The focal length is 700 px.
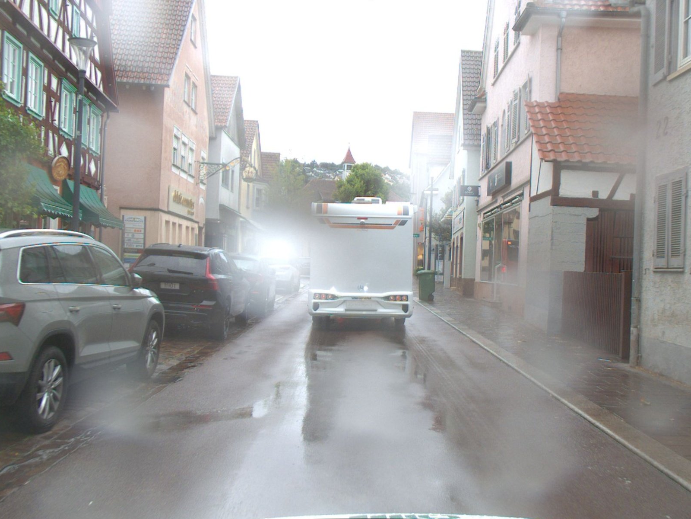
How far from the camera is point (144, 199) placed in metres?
26.9

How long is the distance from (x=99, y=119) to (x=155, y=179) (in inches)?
176

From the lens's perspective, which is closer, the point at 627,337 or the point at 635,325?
the point at 635,325

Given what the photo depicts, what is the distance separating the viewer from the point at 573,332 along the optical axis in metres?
14.3

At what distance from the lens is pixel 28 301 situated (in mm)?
5491

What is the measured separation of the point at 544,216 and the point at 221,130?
80.1 ft

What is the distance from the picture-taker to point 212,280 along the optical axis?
41.1 ft

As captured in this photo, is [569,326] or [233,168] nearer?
[569,326]

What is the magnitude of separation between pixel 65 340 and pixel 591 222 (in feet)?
39.0

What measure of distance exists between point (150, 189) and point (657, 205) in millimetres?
20990

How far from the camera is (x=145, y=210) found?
2686 cm

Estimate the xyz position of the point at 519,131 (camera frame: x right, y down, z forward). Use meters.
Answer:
(5.02, -3.51, 19.92)

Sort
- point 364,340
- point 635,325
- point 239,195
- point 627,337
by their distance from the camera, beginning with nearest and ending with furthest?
point 635,325 → point 627,337 → point 364,340 → point 239,195

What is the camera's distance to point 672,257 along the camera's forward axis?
9.17 m

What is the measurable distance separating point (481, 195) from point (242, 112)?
19.2 m

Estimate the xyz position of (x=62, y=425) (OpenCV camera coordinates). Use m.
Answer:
(-2.31, 1.30, 5.79)

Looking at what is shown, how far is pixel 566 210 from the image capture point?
15.0m

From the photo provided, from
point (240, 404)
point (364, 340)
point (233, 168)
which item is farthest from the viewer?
point (233, 168)

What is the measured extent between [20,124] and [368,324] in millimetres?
8124

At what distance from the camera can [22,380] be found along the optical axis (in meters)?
5.49

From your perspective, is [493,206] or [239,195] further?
[239,195]

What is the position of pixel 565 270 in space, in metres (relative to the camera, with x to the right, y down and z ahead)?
(4.76, 0.23, 14.96)

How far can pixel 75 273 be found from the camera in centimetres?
563
